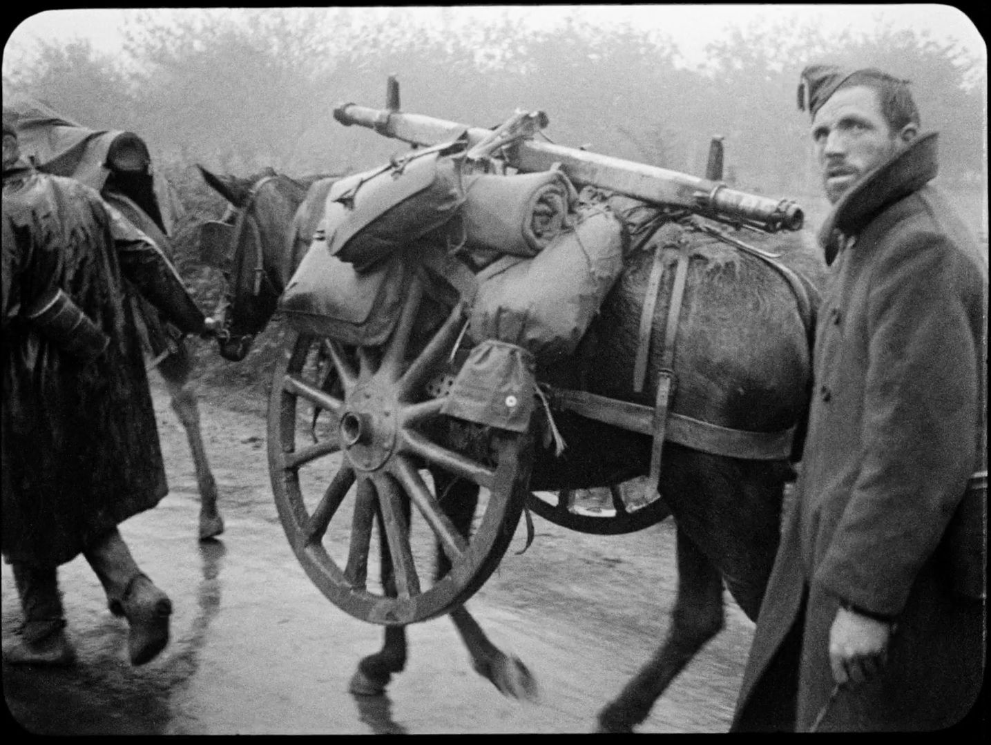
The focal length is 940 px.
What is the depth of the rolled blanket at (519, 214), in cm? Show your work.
Opposite edges: (462, 205), (575, 204)
Real size ≈ 32.8 cm
Size in pixels = √((575 - 462)² + (205 - 204)²) = 113 px
Depth = focal length × real size / size in pixels = 940 × 32.8 / 113 = 272.8 cm
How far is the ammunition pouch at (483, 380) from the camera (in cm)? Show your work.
Opposite edges: (451, 385), (535, 406)
Real size ≈ 23.4 cm
Size in pixels = √((535 - 451)² + (406 - 385)²) = 87 px
Depth = focal length × real size / size in pixels = 940 × 23.4 / 87 = 252.8 cm
